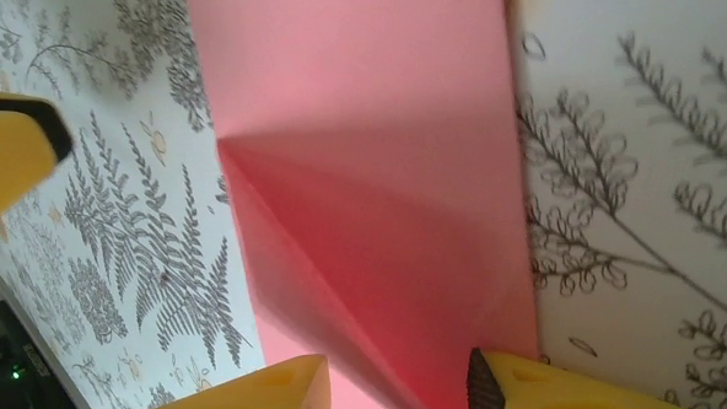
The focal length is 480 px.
### What's the straight-line gap from fingertip to the pink sheet at (x=348, y=19)? Use inches. Format: JSON
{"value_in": 2.8}

